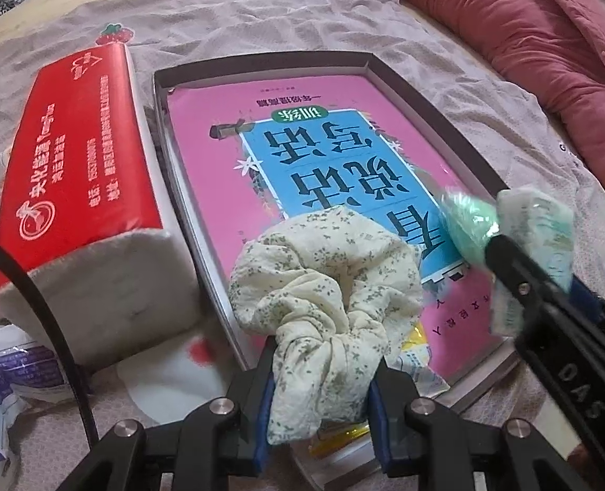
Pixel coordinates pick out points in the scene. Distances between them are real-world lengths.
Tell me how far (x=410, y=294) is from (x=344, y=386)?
0.057 metres

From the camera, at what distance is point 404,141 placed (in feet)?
0.873

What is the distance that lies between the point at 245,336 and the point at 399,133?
0.226m

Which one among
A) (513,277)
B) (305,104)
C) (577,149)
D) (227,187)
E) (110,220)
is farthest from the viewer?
(577,149)

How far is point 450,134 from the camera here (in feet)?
0.826

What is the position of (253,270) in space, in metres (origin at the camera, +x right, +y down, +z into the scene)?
(-0.018, 0.009, 0.119)

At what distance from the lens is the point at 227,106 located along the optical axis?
0.808ft

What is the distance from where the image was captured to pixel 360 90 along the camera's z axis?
298 mm

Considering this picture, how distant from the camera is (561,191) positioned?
0.277 metres

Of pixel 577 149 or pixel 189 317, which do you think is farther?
pixel 577 149

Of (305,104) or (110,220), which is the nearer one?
(110,220)

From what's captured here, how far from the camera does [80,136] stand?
0.106 metres

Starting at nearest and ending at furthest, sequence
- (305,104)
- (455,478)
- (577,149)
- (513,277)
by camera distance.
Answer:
1. (455,478)
2. (513,277)
3. (305,104)
4. (577,149)

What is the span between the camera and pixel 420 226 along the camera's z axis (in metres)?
0.214

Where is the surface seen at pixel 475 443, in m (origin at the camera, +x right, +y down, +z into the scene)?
(0.042, 0.049, 0.060)

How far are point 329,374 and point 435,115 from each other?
0.257m

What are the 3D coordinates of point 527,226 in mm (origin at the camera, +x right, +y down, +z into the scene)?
(108, -10, 127)

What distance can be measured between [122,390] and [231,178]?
0.477ft

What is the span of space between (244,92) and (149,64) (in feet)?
0.389

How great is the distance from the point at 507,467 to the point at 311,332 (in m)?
0.070

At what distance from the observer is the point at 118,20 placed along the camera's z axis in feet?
1.117

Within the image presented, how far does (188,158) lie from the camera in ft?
0.691

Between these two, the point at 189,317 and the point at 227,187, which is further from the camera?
the point at 227,187
